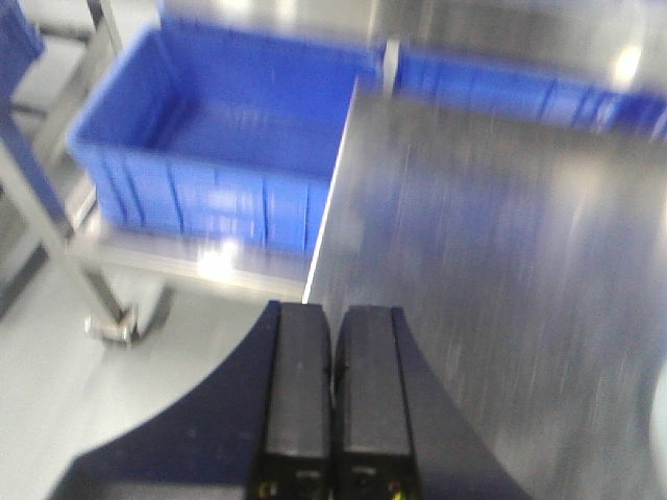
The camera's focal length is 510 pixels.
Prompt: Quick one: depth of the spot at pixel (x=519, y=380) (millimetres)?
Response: 305

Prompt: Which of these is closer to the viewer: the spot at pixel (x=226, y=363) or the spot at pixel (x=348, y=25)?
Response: spot at pixel (x=226, y=363)

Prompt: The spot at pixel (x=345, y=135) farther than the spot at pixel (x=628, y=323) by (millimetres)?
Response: 93

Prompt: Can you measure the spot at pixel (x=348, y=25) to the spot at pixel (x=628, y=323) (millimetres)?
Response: 293

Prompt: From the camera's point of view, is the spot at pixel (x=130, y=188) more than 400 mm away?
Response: Yes.

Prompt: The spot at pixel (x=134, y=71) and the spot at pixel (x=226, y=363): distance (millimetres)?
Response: 887

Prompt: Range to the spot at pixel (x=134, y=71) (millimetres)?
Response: 879

